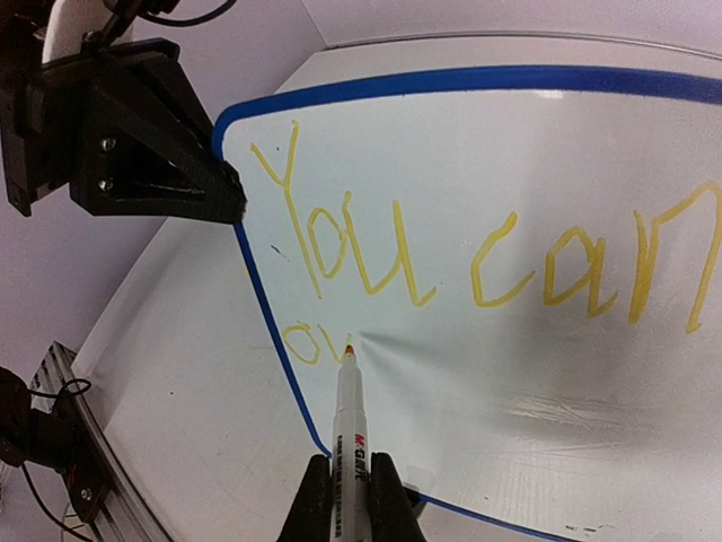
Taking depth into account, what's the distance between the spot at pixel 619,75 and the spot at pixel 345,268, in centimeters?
10.5 cm
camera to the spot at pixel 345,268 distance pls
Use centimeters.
13.8 cm
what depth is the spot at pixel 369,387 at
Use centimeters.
16.7 cm
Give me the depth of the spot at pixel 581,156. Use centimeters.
7.8 cm
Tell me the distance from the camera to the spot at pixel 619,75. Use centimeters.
6.3 cm
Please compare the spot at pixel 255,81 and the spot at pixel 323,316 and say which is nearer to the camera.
The spot at pixel 323,316
